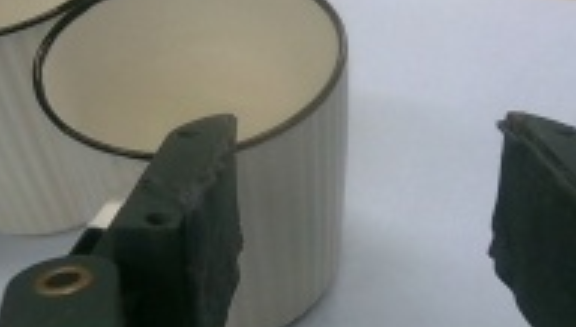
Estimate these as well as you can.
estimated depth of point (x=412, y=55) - 33.3 centimeters.
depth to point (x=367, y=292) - 23.6 centimeters.
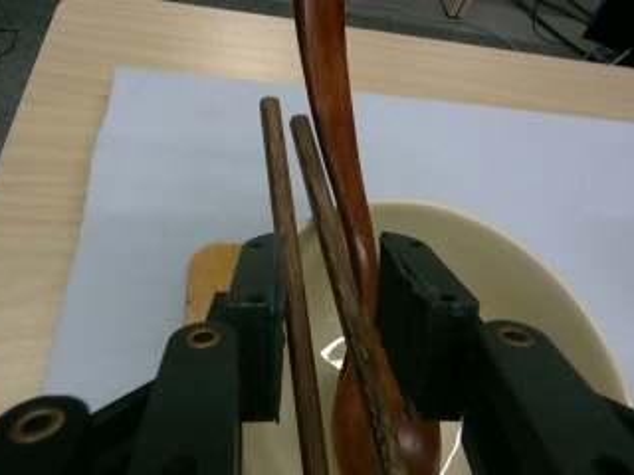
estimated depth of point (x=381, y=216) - 15.0 centimeters.
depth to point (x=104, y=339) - 17.0 centimeters.
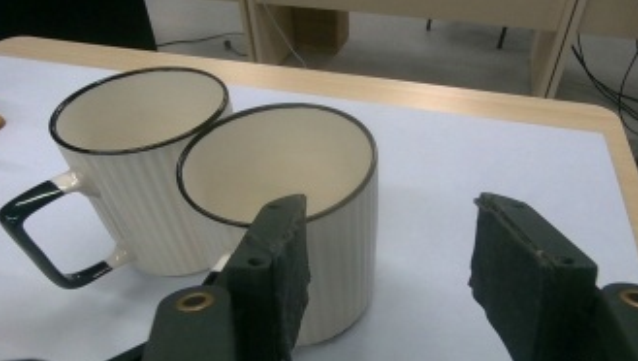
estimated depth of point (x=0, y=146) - 38.8 centimeters.
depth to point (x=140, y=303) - 24.8 centimeters.
